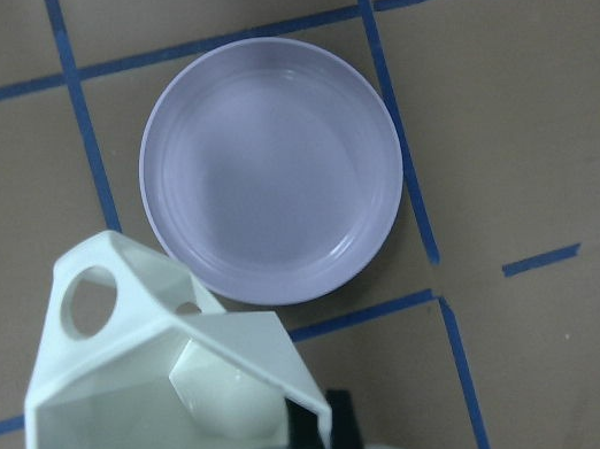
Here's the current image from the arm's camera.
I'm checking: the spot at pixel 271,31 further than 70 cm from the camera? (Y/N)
N

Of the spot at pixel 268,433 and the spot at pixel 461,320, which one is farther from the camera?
the spot at pixel 461,320

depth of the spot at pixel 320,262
40 cm

